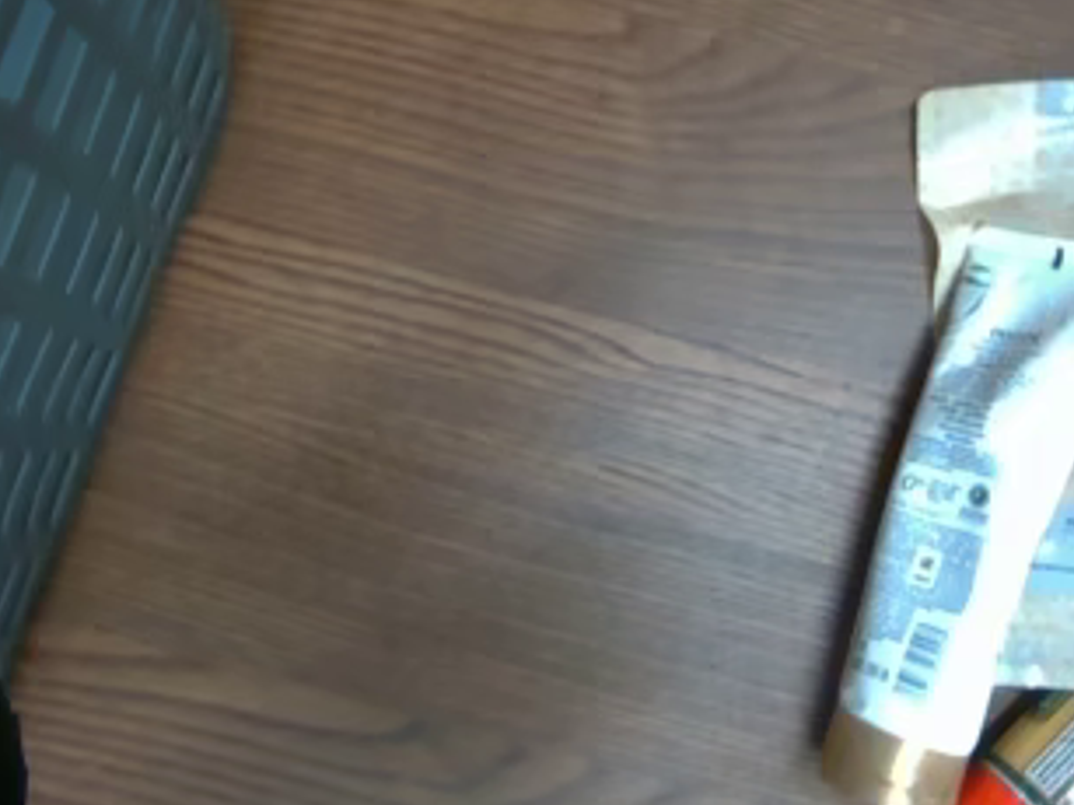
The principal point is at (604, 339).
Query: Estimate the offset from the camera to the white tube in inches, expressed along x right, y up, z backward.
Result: (6.4, 0.6, -16.0)
